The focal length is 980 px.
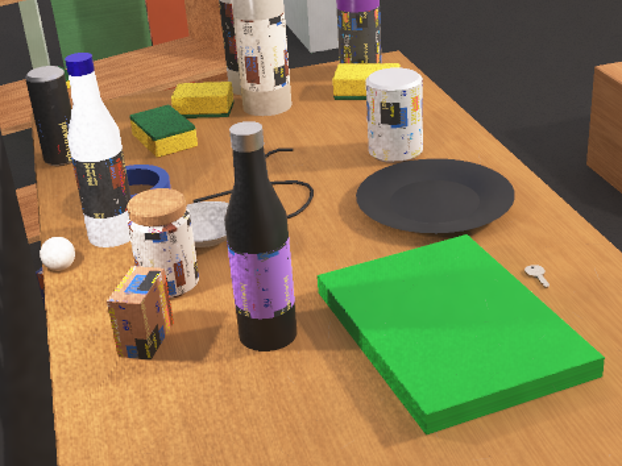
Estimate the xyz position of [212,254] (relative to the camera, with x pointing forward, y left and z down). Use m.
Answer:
(1.148, 0.115, 0.026)

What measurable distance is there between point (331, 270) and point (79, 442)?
1.158 feet

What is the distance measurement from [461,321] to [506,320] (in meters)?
0.04

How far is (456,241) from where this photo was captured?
109.2 centimetres

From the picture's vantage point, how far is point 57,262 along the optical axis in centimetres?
111.7

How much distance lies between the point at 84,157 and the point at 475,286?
46.3 centimetres

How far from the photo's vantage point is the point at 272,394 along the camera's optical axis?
3.028ft

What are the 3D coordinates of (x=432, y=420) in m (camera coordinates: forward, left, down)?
(0.856, -0.106, 0.163)

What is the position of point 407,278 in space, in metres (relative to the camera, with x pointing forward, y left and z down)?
(1.034, -0.102, 0.048)

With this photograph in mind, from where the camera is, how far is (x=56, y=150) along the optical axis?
136.8 cm

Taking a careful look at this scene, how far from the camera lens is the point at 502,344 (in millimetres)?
927

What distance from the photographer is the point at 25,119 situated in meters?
2.18

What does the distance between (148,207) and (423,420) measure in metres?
0.37

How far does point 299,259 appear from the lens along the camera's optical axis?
3.694 feet

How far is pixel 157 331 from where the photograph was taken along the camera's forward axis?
0.99 m

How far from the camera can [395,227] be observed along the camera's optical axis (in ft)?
3.77
